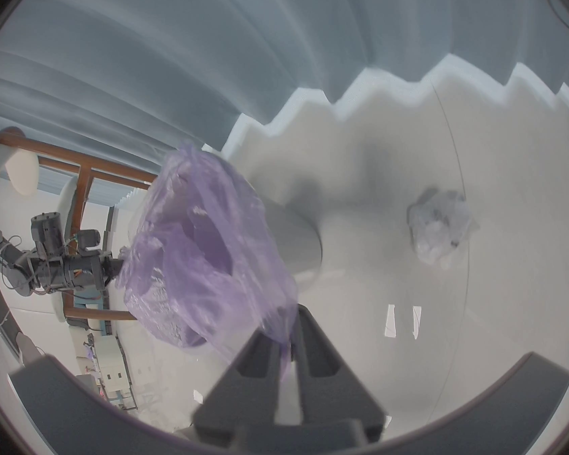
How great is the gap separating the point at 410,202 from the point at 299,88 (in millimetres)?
387

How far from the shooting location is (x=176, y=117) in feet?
1.210

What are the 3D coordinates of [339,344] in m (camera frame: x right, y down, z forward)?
(0.097, 0.212, 0.275)

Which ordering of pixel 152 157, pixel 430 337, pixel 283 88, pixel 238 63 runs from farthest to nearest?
pixel 152 157 → pixel 283 88 → pixel 238 63 → pixel 430 337

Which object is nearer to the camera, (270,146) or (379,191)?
(379,191)

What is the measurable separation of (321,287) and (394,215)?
181 millimetres

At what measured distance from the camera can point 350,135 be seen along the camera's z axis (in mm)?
310

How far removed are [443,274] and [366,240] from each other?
134 millimetres

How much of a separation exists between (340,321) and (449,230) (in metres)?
0.225

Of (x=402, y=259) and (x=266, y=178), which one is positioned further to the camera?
(x=266, y=178)

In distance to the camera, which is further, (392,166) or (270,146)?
(270,146)

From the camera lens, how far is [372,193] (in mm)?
280

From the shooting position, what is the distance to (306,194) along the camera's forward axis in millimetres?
361

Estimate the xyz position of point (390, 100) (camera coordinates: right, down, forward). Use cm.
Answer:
(21.0, -25.0, 26.1)

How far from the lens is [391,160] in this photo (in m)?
0.261

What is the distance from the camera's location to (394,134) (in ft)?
0.848

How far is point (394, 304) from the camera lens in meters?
0.233

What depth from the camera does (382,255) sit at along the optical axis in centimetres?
25.9

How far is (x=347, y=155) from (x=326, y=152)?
0.049 m

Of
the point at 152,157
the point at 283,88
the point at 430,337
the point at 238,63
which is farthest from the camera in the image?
the point at 152,157

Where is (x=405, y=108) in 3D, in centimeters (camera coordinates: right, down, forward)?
(22.9, -22.3, 24.4)

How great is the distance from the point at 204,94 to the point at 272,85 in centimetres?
19.8

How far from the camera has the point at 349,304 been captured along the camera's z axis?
10.97 inches
